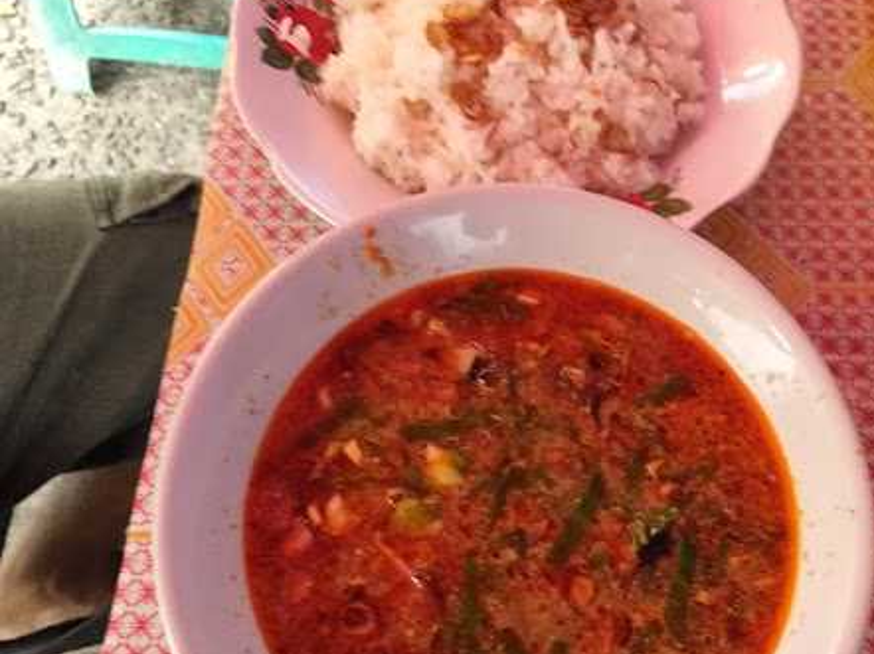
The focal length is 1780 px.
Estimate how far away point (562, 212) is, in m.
0.52
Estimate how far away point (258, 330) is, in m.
0.50
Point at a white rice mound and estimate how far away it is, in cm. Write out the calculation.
Location: (524, 78)
Edge pixels: (343, 42), (702, 85)
Span in pixels = sqrt((702 - 343)^2 + (85 - 42)^2) = 362 px
Physical span ≈ 11.9 cm
Depth = focal length * physical span / span in pixels = 1780 * 11.9 / 362 = 58.5 cm
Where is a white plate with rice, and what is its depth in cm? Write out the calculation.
Location: (513, 36)
Edge pixels: (236, 28), (797, 40)
Span in pixels = sqrt((797 - 236)^2 + (40 - 28)^2) = 561 px
Physical span ≈ 18.7 cm
Depth = focal length * physical span / span in pixels = 1780 * 18.7 / 561 = 59.3 cm
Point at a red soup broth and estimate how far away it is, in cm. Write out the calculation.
Location: (523, 532)
Edge pixels: (269, 429), (780, 631)
Span in pixels = sqrt((780 - 269)^2 + (631 - 429)^2) = 549 px
Physical span ≈ 15.3 cm
Depth = focal length * physical span / span in pixels = 1780 * 15.3 / 549 = 49.6 cm
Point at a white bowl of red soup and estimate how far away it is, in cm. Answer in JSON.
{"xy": [519, 526], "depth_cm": 50.1}
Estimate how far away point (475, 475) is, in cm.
50.8
